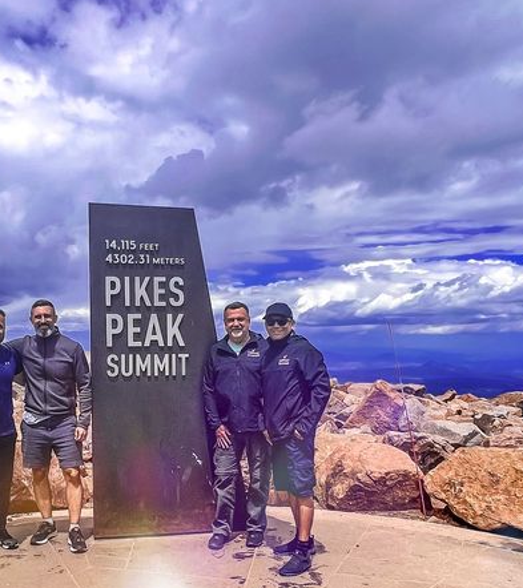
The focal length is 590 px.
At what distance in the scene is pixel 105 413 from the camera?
5297 mm

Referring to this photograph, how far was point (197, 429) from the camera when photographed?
559cm

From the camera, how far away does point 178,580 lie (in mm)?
4423

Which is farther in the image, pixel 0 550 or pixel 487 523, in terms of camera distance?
pixel 487 523

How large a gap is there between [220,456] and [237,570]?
3.16ft

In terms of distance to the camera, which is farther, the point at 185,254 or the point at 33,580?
the point at 185,254

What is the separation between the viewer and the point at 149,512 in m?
5.41

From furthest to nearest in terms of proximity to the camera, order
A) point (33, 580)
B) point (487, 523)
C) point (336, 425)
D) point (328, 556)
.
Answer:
point (336, 425), point (487, 523), point (328, 556), point (33, 580)

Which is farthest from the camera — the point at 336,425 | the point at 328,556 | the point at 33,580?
the point at 336,425

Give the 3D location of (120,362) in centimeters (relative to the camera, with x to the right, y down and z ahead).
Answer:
(-136, 66, 536)

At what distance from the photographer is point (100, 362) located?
5.31 meters

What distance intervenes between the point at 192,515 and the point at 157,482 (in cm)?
47

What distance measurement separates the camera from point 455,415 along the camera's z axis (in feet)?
41.5

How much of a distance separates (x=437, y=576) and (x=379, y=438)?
3.98m

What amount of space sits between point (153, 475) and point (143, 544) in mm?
593

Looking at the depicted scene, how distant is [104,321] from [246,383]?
4.80 ft

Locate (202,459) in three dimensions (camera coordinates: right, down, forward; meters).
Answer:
(-0.61, 1.60, 5.62)

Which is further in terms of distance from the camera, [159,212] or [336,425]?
[336,425]

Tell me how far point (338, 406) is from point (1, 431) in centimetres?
1202

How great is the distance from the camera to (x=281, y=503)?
6.50 meters

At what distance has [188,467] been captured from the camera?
5555 mm

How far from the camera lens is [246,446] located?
5.25 metres

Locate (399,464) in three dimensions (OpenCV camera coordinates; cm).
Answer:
(145, 192, 690)
